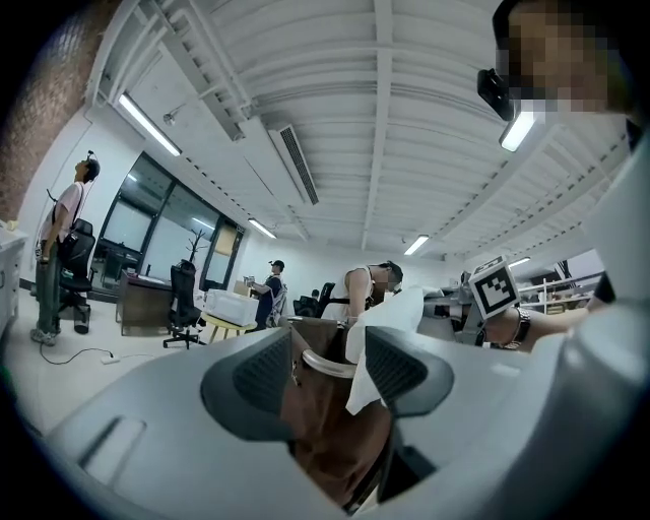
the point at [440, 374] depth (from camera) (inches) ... 1.5
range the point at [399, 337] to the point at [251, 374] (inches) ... 3.0
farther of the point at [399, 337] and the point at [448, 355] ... point at [399, 337]
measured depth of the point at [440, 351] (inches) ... 1.9
